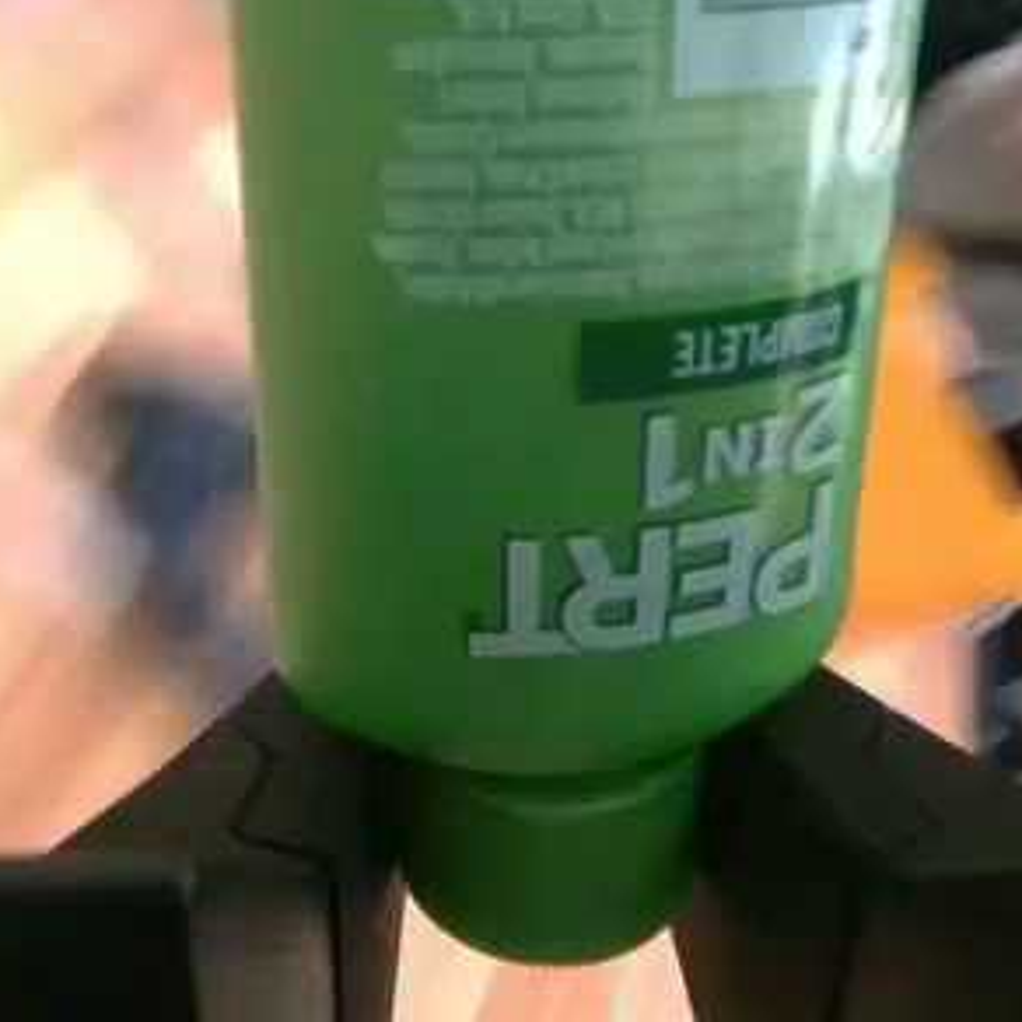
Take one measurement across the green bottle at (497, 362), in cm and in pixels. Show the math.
Actual size ≈ 4.2 cm
Edge pixels: (260, 362), (876, 362)
Size in pixels = 876 - 260 = 616 px
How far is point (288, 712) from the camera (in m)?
0.07
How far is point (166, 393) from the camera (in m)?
0.36
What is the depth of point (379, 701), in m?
0.07
